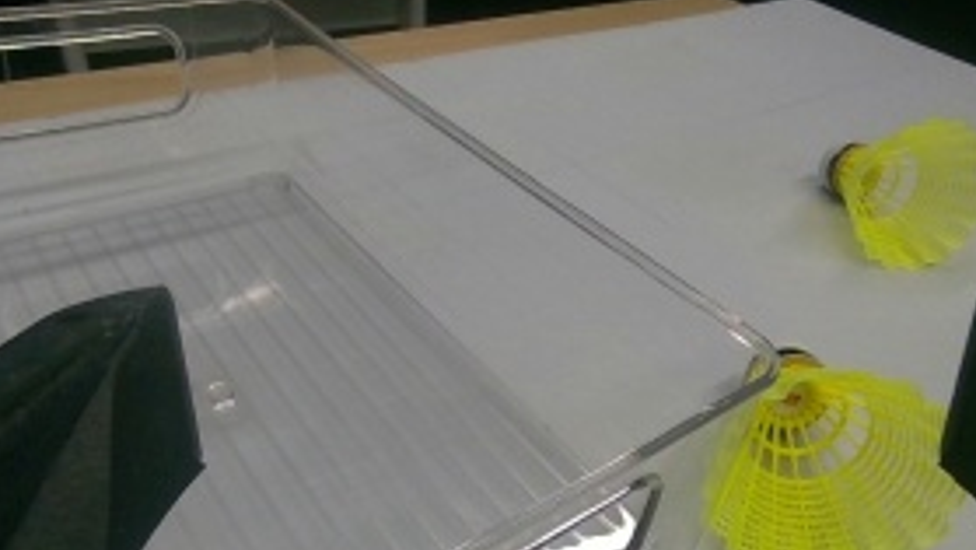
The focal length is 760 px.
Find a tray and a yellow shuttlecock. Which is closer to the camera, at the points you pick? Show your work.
Tray: pixel (474, 383), depth ~ 25.2 cm
Yellow shuttlecock: pixel (911, 180), depth ~ 34.5 cm
Comparison: 25.2 < 34.5
Closer: tray
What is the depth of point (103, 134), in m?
0.29
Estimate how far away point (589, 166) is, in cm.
38.5
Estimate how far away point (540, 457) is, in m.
0.23
